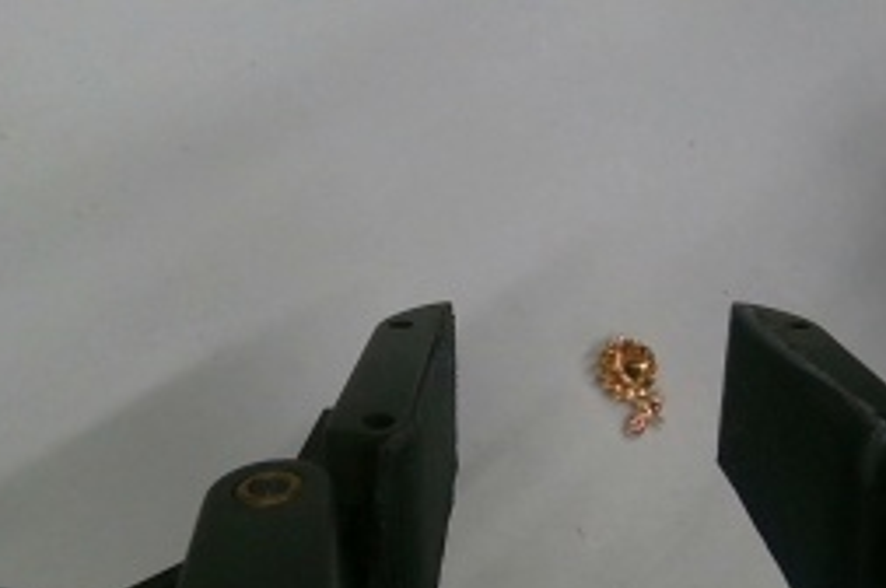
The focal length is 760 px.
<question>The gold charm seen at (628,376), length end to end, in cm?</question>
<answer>Best guess, 2.2 centimetres.</answer>
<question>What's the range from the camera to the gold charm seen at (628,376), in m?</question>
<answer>About 0.168 metres from the camera.</answer>
